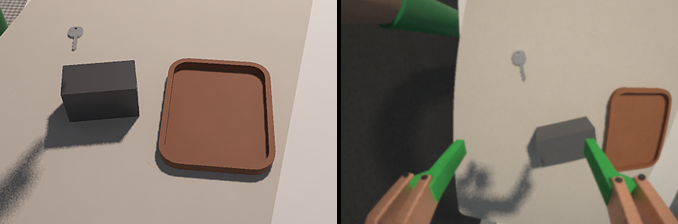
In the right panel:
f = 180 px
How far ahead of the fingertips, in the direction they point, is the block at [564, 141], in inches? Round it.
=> 4in
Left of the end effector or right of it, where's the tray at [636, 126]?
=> right
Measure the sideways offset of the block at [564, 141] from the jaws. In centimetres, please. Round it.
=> right by 5cm
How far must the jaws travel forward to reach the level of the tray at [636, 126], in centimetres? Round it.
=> 15cm
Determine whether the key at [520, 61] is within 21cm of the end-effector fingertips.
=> yes
